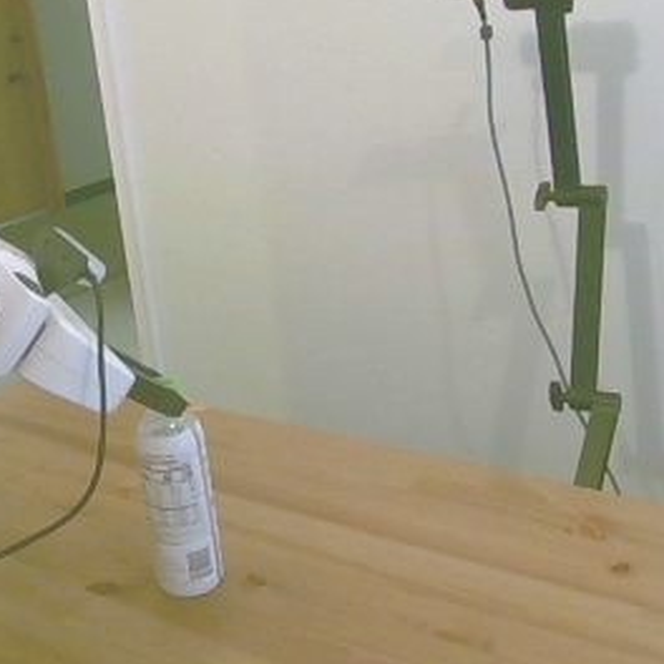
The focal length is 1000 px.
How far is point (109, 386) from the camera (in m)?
0.70
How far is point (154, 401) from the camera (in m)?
0.81
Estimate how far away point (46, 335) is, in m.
0.69
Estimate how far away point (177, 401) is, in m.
0.82
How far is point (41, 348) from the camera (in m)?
0.69
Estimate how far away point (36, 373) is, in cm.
68.7
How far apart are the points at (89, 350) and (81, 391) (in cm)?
3.0
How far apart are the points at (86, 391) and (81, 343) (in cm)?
3.5
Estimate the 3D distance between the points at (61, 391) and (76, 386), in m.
0.01
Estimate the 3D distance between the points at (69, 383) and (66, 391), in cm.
0.6
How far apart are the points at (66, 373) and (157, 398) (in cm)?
13.9
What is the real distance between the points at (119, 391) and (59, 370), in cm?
4.7
